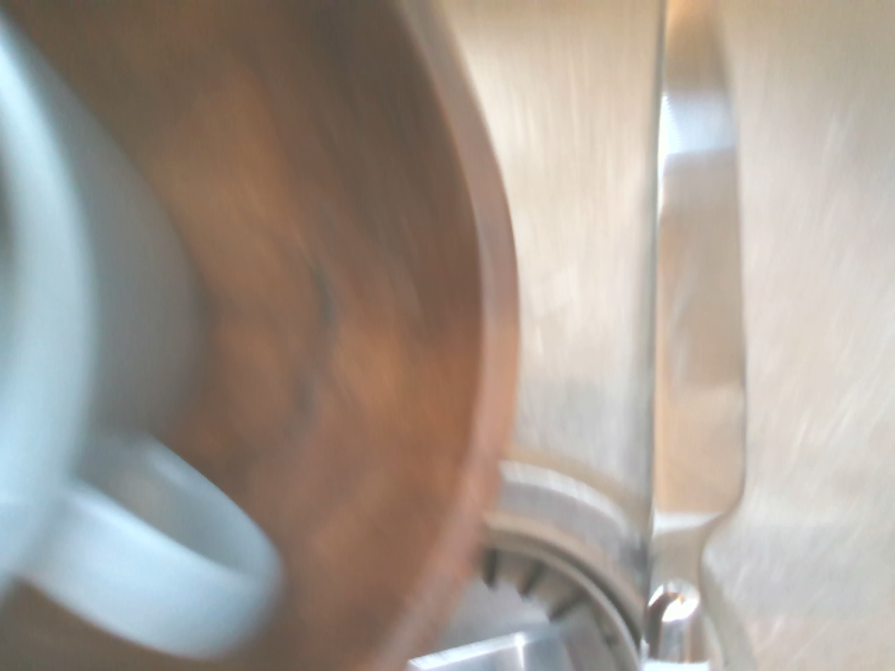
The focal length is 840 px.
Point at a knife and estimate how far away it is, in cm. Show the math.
Position in the image: (701, 348)
Edge pixels: (655, 333), (743, 336)
Size in the image = sqrt((743 - 655)^2 + (336 - 333)^2) = 88 px
Actual size: about 1.9 cm
Depth = focal length * actual size / size in the image = 840 * 1.9 / 88 = 18.1 cm
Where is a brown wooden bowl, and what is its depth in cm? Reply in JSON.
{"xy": [305, 139], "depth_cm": 16.8}
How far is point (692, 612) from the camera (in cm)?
18.2
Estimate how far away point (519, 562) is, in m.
0.183
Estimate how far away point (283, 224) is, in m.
0.174
